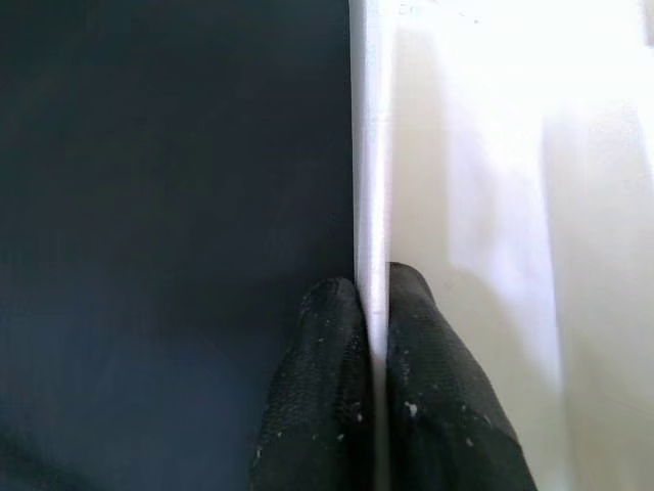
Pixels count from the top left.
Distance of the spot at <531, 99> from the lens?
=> 16.5 cm
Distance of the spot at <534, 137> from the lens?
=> 16.5 cm
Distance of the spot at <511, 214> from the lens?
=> 15.2 cm
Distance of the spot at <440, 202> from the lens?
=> 14.4 cm
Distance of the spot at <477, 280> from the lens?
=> 13.8 cm
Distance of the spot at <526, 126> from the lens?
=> 16.6 cm
